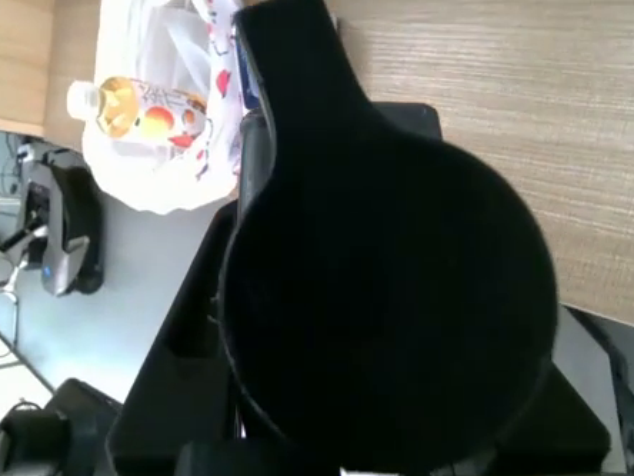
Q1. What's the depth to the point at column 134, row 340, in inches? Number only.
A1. 77.1

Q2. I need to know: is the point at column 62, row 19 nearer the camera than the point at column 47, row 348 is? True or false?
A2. true

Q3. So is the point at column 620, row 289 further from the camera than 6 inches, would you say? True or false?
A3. true

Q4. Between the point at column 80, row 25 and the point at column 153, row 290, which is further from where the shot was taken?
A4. point at column 153, row 290

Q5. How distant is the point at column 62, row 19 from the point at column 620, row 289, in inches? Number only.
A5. 38.8

